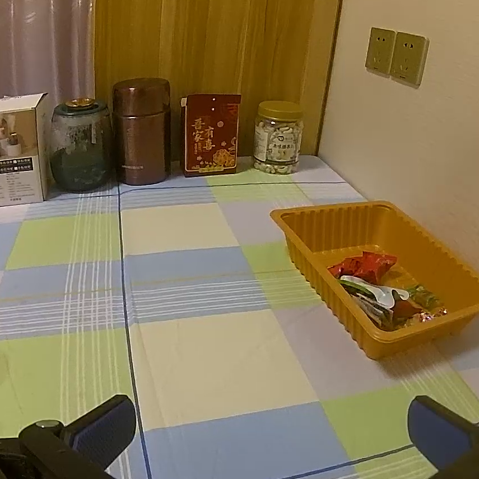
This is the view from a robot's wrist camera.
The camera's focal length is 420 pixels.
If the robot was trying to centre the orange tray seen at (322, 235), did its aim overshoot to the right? no
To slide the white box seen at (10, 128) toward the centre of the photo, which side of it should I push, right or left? left
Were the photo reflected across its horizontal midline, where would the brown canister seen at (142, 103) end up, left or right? left
